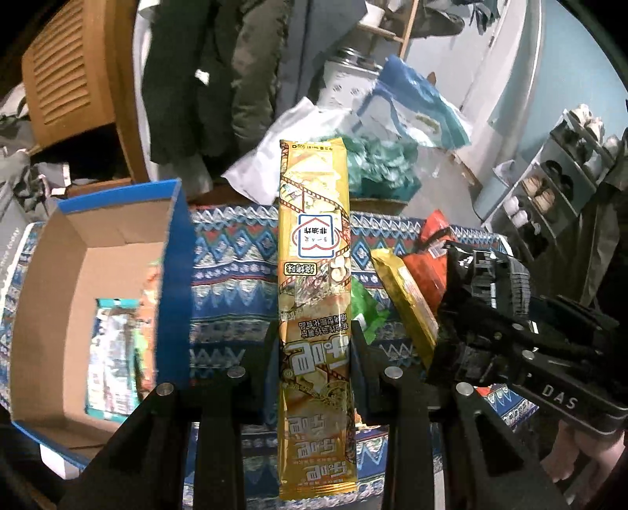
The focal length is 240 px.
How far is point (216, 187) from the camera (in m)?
0.743
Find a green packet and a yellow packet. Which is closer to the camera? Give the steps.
Green packet: at (367, 310), depth ≈ 27.8 cm
Yellow packet: at (314, 425), depth ≈ 9.1 cm
Comparison: 9.1 < 27.8
Closer to the camera: yellow packet
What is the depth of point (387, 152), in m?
0.438
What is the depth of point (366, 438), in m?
0.220
